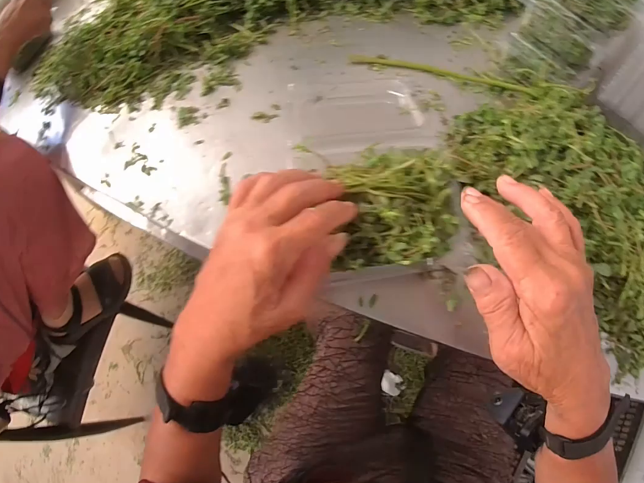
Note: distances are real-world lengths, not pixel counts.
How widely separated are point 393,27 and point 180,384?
442 millimetres

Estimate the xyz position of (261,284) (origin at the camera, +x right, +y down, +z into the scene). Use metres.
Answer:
(-0.036, 0.025, 0.221)

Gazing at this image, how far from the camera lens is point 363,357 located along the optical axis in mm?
439

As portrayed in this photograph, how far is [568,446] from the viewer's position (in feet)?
0.63

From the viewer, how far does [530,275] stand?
0.585 ft

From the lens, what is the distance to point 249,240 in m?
0.22

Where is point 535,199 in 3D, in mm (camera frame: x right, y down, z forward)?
(134, -26, 210)

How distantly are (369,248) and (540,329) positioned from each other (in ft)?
0.43

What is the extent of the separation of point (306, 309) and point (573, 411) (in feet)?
0.61

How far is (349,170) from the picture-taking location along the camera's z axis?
0.28 metres

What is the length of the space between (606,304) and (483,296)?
0.631 ft

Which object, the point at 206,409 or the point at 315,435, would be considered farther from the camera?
the point at 315,435

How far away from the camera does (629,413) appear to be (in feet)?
2.09

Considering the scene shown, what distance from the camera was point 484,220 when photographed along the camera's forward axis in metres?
0.20

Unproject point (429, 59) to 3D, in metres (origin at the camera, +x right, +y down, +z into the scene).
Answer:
(0.117, -0.210, 0.385)

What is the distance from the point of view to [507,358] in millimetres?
186

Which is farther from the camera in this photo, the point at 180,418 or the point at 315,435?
the point at 315,435

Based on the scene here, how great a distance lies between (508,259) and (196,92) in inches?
13.73

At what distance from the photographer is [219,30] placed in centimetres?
40.0

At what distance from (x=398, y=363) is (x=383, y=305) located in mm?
715
